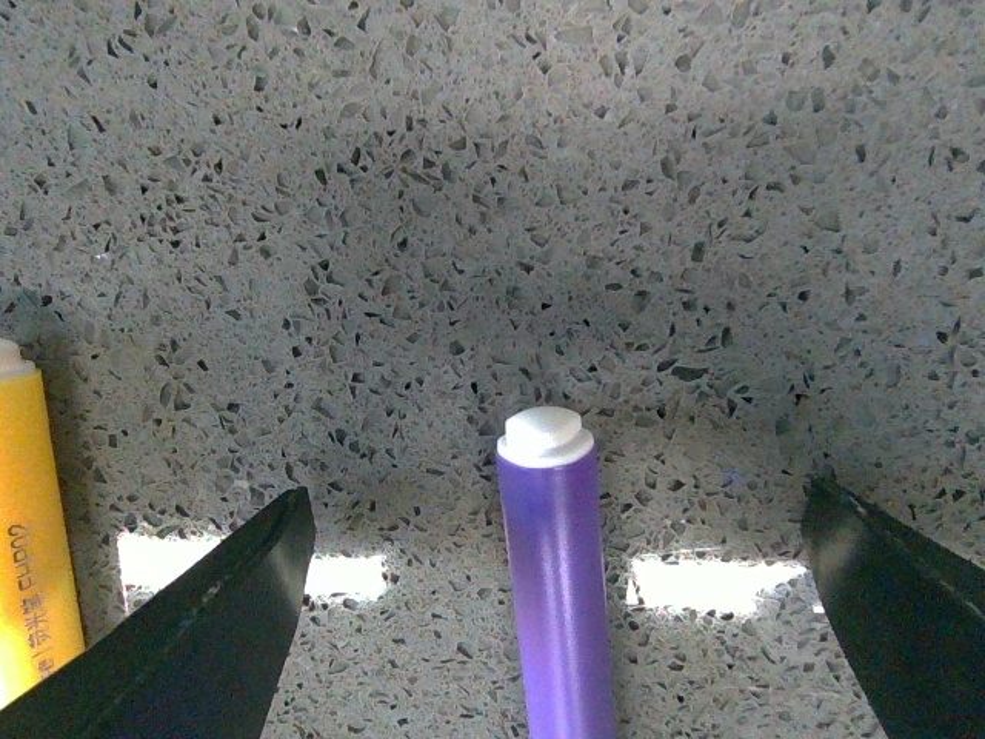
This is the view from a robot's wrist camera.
**For the next grasp on the yellow pen located at [39, 601], shift left or shift right? Use a full sentence.**
To line up with the yellow pen located at [39, 601], the gripper must shift left.

**Range to the purple pen located at [545, 453]? Measure in cm. Roughly is fine. Use a full sentence.**
Relative to the camera, the purple pen located at [545, 453] sits at a depth of 9 centimetres.

